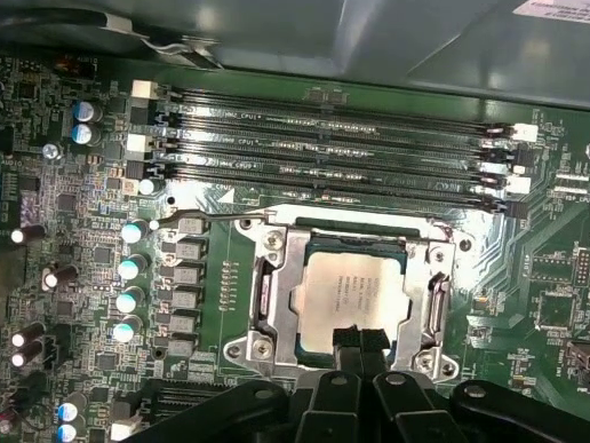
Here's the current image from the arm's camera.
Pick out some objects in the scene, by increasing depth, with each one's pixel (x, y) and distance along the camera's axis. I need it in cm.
- silver screw: [473, 392], 10.8 cm
- cylindrical capacitor: [85, 111], 17.9 cm
- cylindrical capacitor: [84, 134], 18.0 cm
- cylindrical capacitor: [26, 234], 18.0 cm
- cylindrical capacitor: [150, 187], 18.2 cm
- cylindrical capacitor: [29, 351], 18.2 cm
- cylindrical capacitor: [133, 231], 18.3 cm
- cylindrical capacitor: [132, 266], 18.4 cm
- cylindrical capacitor: [130, 298], 18.5 cm
- cylindrical capacitor: [65, 274], 18.5 cm
- cylindrical capacitor: [126, 330], 18.5 cm
- cylindrical capacitor: [34, 331], 18.6 cm
- silver screw: [50, 151], 18.6 cm
- cylindrical capacitor: [76, 402], 18.9 cm
- silver screw: [273, 240], 18.9 cm
- metal CPU socket bracket: [429, 246], 19.2 cm
- silver screw: [262, 349], 19.3 cm

